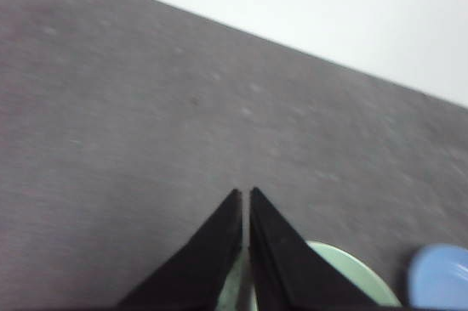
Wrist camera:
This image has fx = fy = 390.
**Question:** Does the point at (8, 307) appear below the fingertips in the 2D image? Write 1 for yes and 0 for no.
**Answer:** 1

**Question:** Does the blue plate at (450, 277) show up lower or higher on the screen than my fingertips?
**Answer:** lower

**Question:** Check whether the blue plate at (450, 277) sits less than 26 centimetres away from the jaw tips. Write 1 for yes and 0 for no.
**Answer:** 0

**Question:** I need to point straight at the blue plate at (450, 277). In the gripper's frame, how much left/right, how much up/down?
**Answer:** right 23.2 centimetres and down 26.6 centimetres

